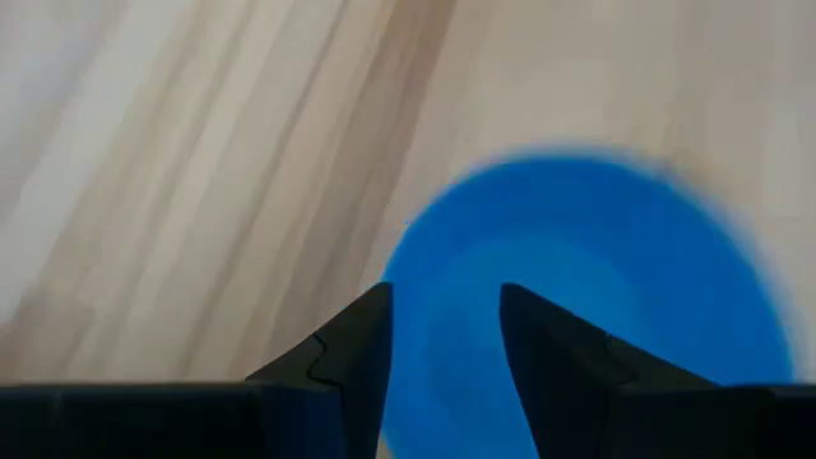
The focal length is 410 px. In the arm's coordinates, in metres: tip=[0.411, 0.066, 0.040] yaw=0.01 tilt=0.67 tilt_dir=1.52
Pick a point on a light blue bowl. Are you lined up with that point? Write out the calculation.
Light blue bowl: pixel (562, 223)
Spot straight below the gripper: (433, 324)
Offset right in the picture: about 0.050 m
Offset up in the picture: about 0.037 m
Picture right, in the arm's axes = (cos(yaw), sin(yaw)) = (cos(0.01), sin(0.01)) = (1.000, 0.010)
Picture up, in the arm's axes = (-sin(yaw), cos(yaw)) = (-0.010, 1.000)
Move = offset right * picture right + offset up * picture up = 0.050 * (1.000, 0.010) + 0.037 * (-0.010, 1.000) = (0.050, 0.037) m
Target = tip + move = (0.411, 0.066) + (0.050, 0.037) = (0.461, 0.103) m
Length of the move = sqrt(0.050^2 + 0.037^2) = 0.062 m
Lined up (within 0.02 m)? 0.062 >= 0.02, so no
